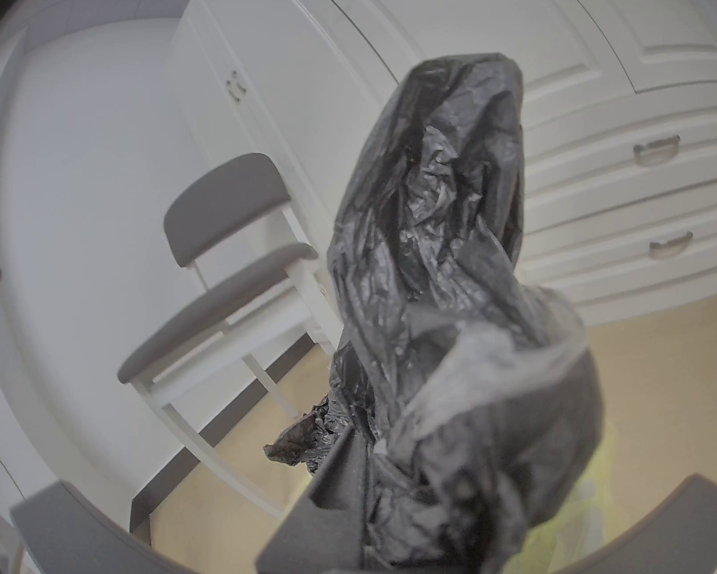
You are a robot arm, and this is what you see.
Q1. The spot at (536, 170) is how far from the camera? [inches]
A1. 12.6 in

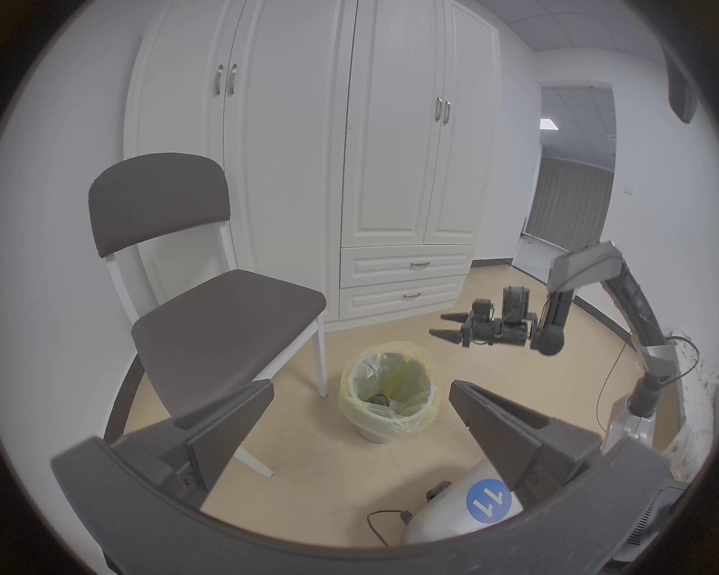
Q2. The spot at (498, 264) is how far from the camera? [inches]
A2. 83.6 in

